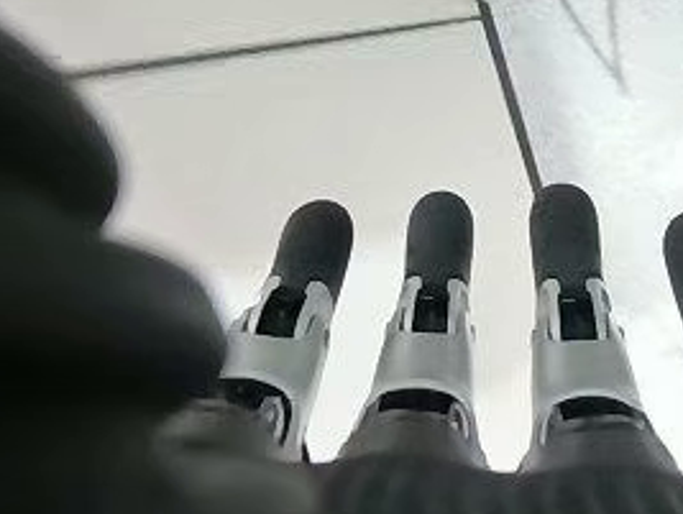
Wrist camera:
Q: From this vantage point, how far off is pixel column 149, row 134, in millimetres? Answer in JSON.
A: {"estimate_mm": 226}
Q: farther from camera: pixel column 328, row 131 or pixel column 551, row 167? Answer in JSON.
A: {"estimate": "pixel column 551, row 167"}
Q: What distance is pixel column 223, row 95 from the camera at, in millimetres? Answer in JSON.
A: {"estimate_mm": 255}
Q: Give the depth of pixel column 285, row 39 relative to the camera. Give it in millimetres. Answer in JSON.
A: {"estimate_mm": 288}
